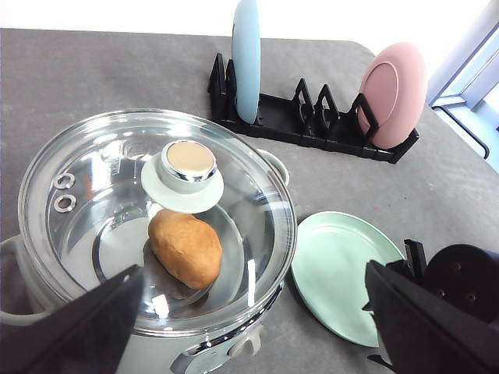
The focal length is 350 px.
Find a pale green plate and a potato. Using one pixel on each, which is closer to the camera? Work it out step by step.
Pale green plate: at (337, 245), depth ≈ 55.7 cm
Potato: at (185, 243), depth ≈ 34.8 cm
Depths: 34.8 < 55.7
Closer: potato
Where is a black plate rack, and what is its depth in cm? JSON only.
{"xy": [293, 121], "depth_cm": 71.8}
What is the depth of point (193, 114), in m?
0.638
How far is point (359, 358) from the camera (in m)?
0.448
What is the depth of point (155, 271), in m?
0.389
